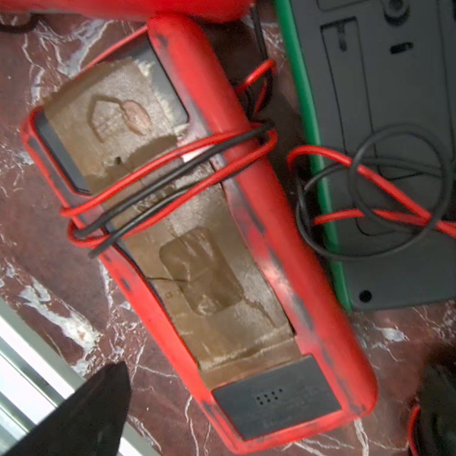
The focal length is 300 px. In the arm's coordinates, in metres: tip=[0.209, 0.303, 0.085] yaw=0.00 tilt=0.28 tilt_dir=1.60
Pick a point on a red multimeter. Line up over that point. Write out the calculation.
Red multimeter: at (221, 280)
Where the gripper would land: (271, 316)
Gap right in the picture ≈ -0.021 m
Gap up in the picture ≈ 0.014 m
Picture right, in the arm's axes = (cos(yaw), sin(yaw)) = (cos(0.00), sin(0.00)) = (1.000, 0.000)
Picture up, in the arm's axes = (-sin(yaw), cos(yaw)) = (0.000, 1.000)
Move = gap right * picture right + gap up * picture up = -0.021 * (1.000, 0.000) + 0.014 * (0.000, 1.000) = (-0.021, 0.014) m
Target = tip + move = (0.209, 0.303) + (-0.021, 0.014) = (0.188, 0.317) m
Length of the move = sqrt((-0.021)^2 + 0.014^2) = 0.025 m
Lined up already (within 0.02 m)? 0.025 >= 0.02, so no
